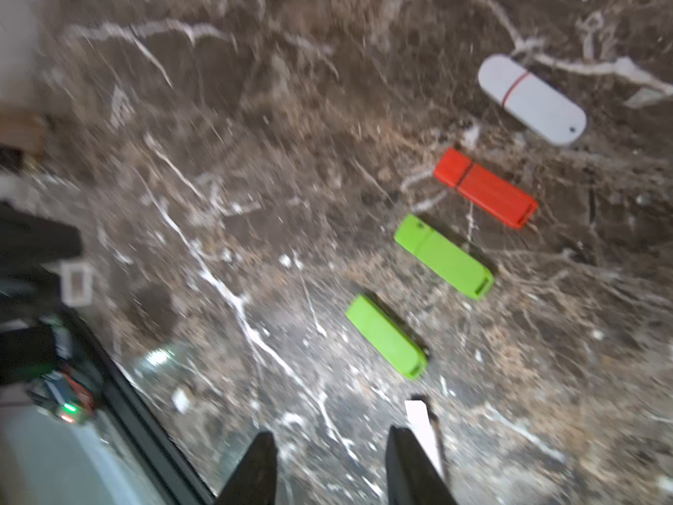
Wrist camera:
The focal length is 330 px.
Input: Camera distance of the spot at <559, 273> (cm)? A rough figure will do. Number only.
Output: 17
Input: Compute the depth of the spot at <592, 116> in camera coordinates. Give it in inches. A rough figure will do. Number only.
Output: 6
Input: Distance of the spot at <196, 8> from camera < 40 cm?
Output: yes
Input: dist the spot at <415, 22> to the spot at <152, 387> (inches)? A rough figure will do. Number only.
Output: 15
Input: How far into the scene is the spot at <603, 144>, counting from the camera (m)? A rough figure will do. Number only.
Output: 0.16
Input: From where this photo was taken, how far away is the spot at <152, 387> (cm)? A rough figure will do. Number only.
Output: 34
